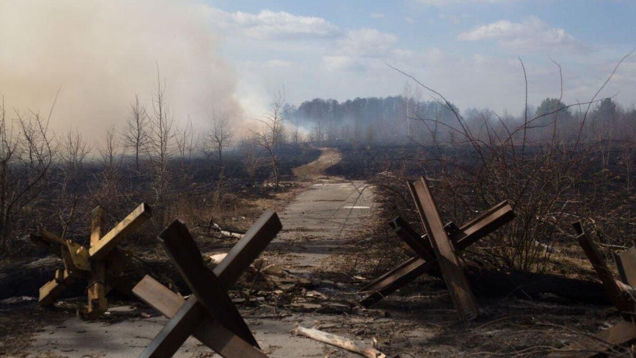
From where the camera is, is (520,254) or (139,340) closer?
(139,340)

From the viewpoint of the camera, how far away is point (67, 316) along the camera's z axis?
19.9 feet

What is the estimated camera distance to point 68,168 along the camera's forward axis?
84.6 ft

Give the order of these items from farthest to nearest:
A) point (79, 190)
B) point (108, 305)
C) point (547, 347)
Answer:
point (79, 190)
point (108, 305)
point (547, 347)

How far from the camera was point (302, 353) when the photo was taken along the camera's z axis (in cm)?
485

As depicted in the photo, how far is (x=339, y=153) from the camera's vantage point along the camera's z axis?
2341 inches

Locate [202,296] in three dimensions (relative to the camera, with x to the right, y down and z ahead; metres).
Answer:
(-0.67, 0.68, 3.25)

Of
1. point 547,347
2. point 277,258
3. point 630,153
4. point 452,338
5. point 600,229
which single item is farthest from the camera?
point 630,153

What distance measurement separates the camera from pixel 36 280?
21.8 feet

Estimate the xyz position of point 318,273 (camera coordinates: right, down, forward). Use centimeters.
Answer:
(1, 139, 816)

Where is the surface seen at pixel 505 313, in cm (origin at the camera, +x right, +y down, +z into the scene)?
(185, 132, 552)

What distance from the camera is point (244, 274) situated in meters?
7.00

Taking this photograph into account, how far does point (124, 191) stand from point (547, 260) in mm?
14140

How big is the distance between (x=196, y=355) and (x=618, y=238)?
23.1 feet

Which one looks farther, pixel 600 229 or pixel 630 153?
pixel 630 153

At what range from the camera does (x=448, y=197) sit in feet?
26.8

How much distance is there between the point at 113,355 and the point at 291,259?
5.12 metres

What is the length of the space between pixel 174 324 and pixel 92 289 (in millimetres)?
3043

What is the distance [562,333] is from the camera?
413cm

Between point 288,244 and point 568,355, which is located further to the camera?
point 288,244

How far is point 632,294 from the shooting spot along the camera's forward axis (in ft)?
10.3

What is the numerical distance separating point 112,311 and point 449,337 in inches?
144

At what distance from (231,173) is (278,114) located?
515 cm
